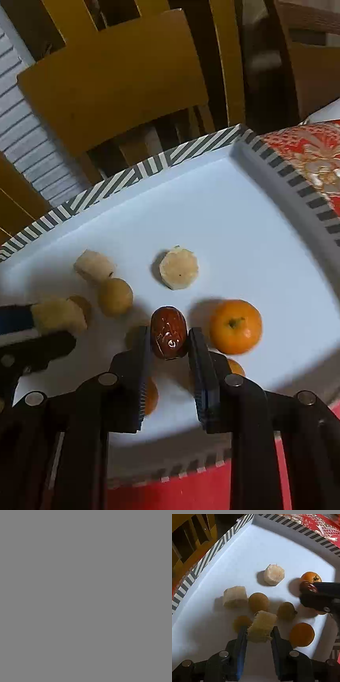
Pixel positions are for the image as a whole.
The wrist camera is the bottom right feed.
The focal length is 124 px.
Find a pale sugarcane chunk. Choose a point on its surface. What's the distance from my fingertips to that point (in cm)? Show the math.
Where the fingertips would meet: pixel (258, 630), depth ≈ 13.1 cm
Pale sugarcane chunk: pixel (261, 626), depth ≈ 10.4 cm
Ahead = object depth - fingertip depth = 10.4 - 13.1 = -2.7 cm
Right of the fingertips ≈ 0.2 cm
Down from the fingertips ≈ -1.0 cm
Distance = √(ahead² + right² + down²) = √((-2.7)² + 0.2² + (-1.0)²) = 2.9 cm
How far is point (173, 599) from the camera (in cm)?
12.5
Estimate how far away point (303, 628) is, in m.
0.146
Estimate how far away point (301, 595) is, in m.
0.131
